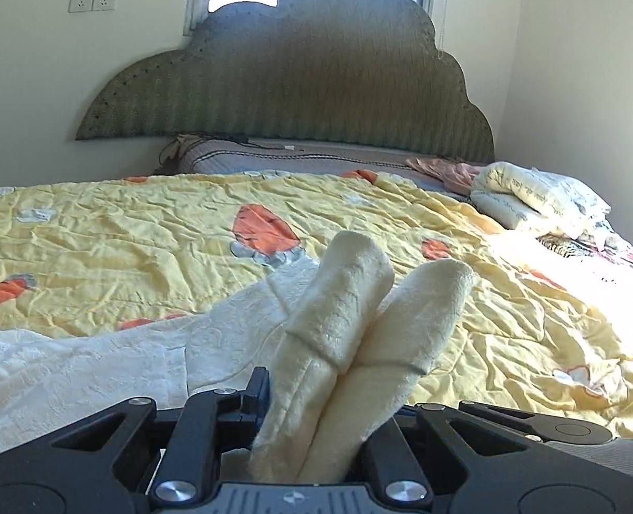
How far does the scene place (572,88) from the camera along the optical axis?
1.63 metres

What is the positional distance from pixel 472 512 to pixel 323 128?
5.454 ft

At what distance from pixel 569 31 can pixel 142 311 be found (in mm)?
2387

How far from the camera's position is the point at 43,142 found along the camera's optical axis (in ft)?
3.73

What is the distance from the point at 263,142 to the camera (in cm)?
144.5

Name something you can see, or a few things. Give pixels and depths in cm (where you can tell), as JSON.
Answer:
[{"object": "green scalloped headboard", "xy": [297, 81], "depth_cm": 145.9}, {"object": "cream-white pants", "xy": [60, 369]}, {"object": "yellow carrot bedspread", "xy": [113, 244], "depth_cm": 42.6}]

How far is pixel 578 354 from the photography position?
0.36 meters

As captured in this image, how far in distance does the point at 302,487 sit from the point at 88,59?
1514 millimetres

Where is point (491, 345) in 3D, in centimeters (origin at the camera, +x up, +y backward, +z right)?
(-8.7, -36.7, 18.1)

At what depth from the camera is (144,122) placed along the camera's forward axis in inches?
49.87

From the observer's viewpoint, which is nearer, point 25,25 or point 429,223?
point 429,223

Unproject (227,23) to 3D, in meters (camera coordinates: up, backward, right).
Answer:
(0.873, -1.240, -0.313)

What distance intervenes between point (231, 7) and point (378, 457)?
1.54m

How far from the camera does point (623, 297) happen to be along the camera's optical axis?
60.7 cm

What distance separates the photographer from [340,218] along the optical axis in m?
0.63

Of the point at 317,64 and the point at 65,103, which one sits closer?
the point at 65,103

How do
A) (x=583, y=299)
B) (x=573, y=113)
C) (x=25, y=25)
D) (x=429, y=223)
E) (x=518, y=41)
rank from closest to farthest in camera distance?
1. (x=583, y=299)
2. (x=429, y=223)
3. (x=25, y=25)
4. (x=573, y=113)
5. (x=518, y=41)

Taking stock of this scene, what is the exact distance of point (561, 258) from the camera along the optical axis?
26.59 inches
